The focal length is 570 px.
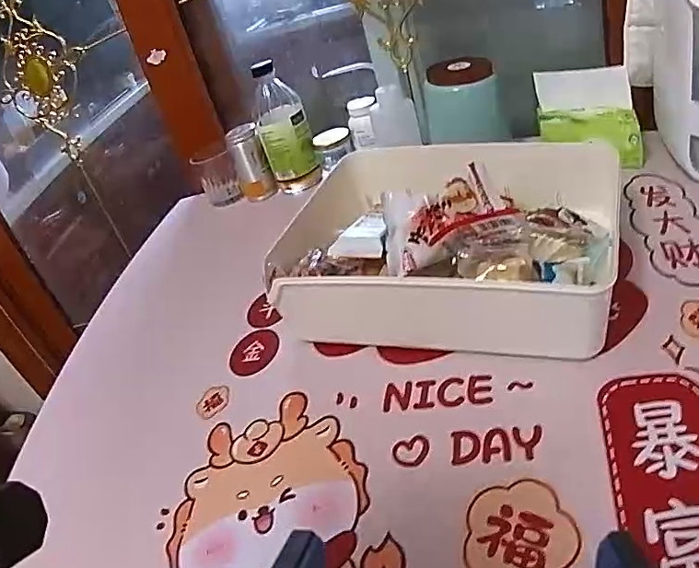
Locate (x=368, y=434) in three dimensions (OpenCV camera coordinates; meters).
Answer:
(0.014, 0.120, 0.439)

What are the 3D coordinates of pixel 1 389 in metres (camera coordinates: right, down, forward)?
(-1.053, 0.248, 1.428)

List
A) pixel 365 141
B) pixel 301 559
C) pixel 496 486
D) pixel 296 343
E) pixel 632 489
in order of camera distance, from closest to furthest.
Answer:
pixel 301 559 → pixel 632 489 → pixel 496 486 → pixel 296 343 → pixel 365 141

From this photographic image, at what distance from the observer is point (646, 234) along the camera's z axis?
537 millimetres

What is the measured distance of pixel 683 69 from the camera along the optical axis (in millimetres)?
513

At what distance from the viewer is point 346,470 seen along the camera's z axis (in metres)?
0.42

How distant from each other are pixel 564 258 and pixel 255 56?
0.57 metres

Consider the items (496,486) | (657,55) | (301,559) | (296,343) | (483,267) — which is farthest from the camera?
(657,55)

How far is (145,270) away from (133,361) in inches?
7.98

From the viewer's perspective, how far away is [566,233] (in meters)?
0.51

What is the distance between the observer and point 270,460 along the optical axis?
44.9cm

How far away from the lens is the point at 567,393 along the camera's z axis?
412 mm

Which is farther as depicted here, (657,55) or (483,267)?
(657,55)

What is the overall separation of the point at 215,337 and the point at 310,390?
16.1 centimetres

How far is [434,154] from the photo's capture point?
623mm

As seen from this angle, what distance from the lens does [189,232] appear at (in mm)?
833

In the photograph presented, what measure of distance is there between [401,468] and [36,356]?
1259 millimetres

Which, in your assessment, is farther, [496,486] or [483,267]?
[483,267]

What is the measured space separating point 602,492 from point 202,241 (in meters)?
0.63

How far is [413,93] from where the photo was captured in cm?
80.5

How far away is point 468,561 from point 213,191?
68.6 centimetres

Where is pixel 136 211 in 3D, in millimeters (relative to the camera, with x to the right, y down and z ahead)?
(-424, -156, 1062)

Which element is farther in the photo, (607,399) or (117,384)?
(117,384)
